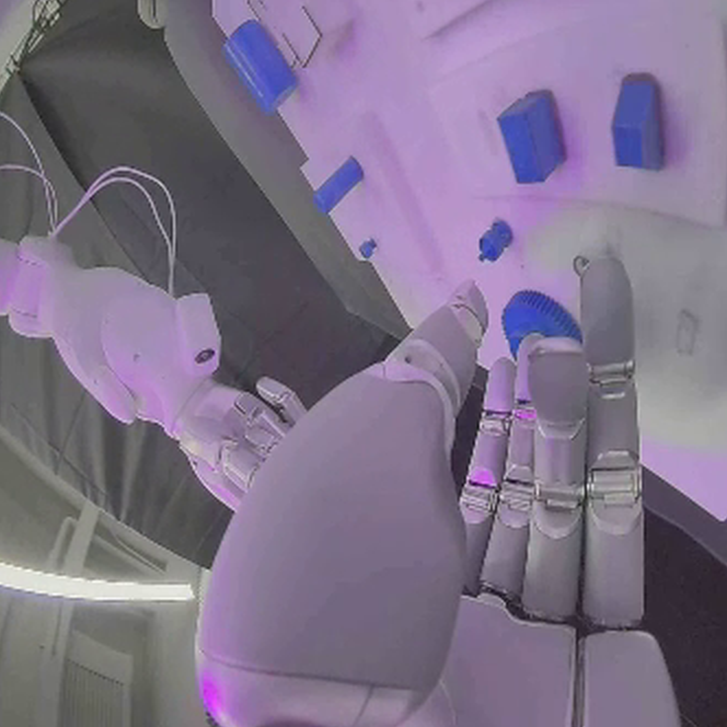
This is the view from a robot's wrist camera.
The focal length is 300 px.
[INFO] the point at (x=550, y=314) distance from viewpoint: 14.7 centimeters
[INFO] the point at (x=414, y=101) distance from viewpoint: 13.8 centimeters
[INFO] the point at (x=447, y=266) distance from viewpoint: 22.6 centimeters
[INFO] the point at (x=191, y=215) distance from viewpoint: 111.2 centimeters
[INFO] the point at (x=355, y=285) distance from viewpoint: 54.4 centimeters
